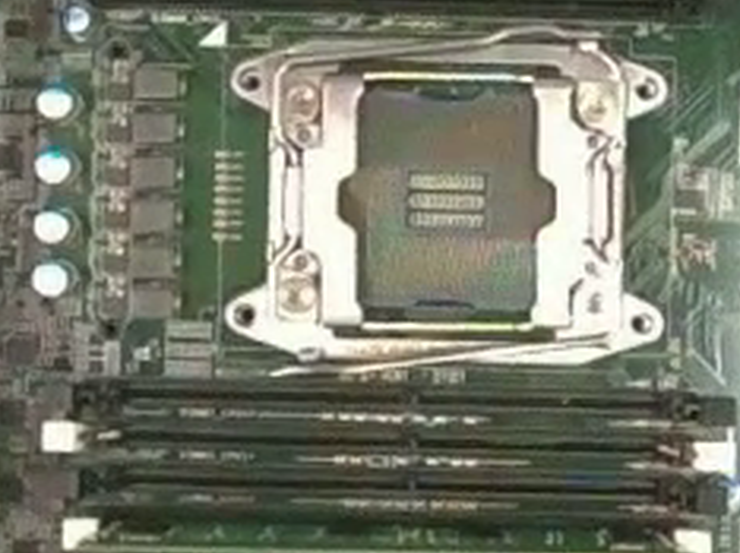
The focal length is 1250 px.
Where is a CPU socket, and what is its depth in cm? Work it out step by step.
Position in the image: (447, 178)
Opposite edges: (271, 192), (626, 197)
Apparent span = √((626 - 271)² + (197 - 192)²) = 355 px
Actual span ≈ 8.4 cm
Depth = focal length × actual span / apparent span = 1250 × 8.4 / 355 = 29.6 cm
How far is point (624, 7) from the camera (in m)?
0.295
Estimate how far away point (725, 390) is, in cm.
29.9
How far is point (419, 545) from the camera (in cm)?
29.7
